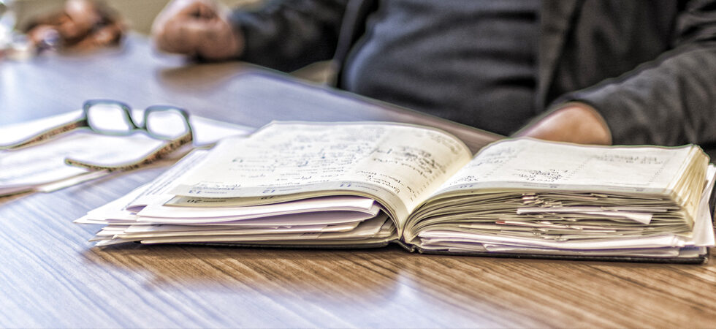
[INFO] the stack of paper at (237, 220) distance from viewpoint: 526 mm
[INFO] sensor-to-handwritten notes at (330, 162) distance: 568 mm
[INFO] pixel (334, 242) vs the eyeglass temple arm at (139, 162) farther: the eyeglass temple arm at (139, 162)
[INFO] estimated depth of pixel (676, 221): 489 mm
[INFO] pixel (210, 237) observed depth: 532 mm
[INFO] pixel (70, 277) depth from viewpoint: 509 mm
